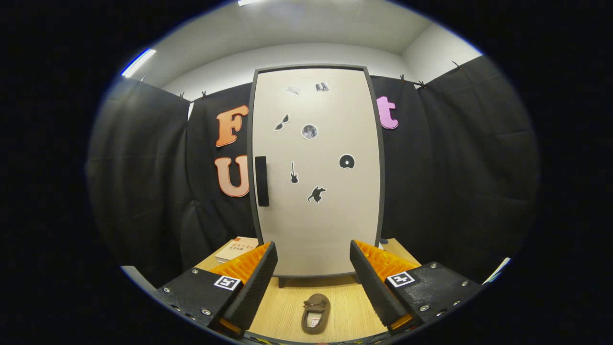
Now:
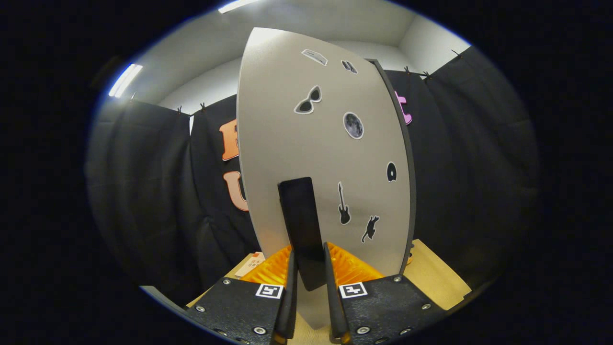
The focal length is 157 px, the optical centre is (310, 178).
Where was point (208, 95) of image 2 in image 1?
[209, 84]
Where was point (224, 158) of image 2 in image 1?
[217, 144]
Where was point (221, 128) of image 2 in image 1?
[218, 116]
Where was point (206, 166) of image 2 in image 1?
[199, 151]
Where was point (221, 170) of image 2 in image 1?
[213, 156]
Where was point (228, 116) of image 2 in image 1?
[226, 106]
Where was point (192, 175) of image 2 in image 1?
[187, 157]
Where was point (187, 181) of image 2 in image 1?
[181, 162]
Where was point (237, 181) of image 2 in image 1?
[227, 168]
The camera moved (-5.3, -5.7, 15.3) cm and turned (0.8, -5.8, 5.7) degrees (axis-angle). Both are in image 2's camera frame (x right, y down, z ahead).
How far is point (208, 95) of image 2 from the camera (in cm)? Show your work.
In image 1: (209, 84)
Lens distortion: too large to triangulate
Depth by eye ≈ 84.4 cm
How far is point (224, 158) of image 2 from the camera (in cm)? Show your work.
In image 1: (217, 144)
Lens distortion: too large to triangulate
Depth by eye ≈ 77.5 cm
